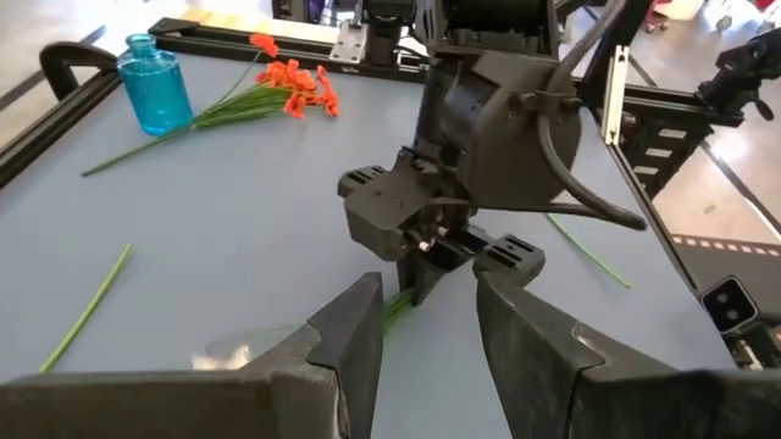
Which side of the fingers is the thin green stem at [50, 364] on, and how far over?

left 0.263 m

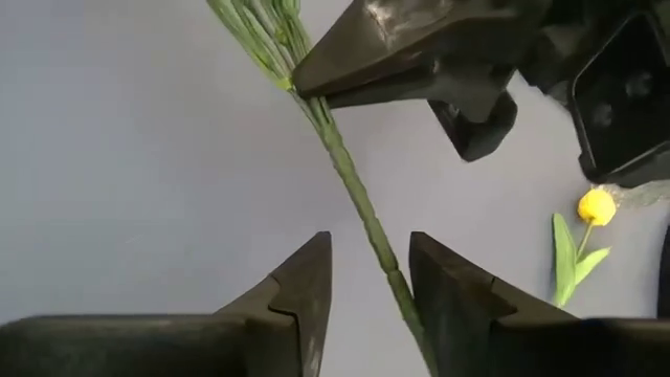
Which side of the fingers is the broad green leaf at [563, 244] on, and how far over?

right 0.227 m

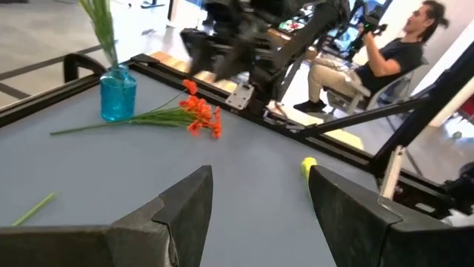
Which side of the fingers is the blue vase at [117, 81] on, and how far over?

left 0.243 m

